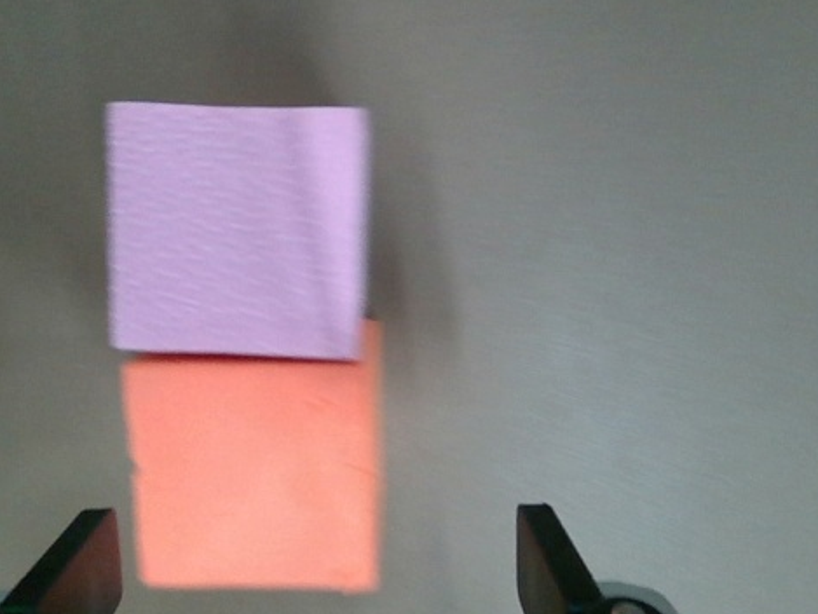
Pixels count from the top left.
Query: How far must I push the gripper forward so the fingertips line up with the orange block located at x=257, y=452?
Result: About 0.8 cm
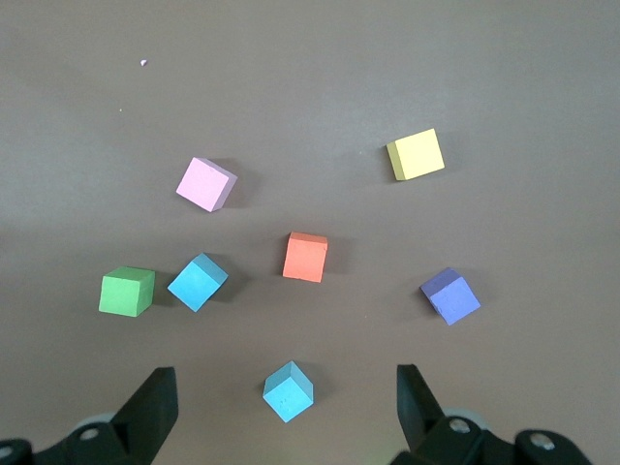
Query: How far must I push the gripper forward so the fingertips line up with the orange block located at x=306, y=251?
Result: About 40.4 cm
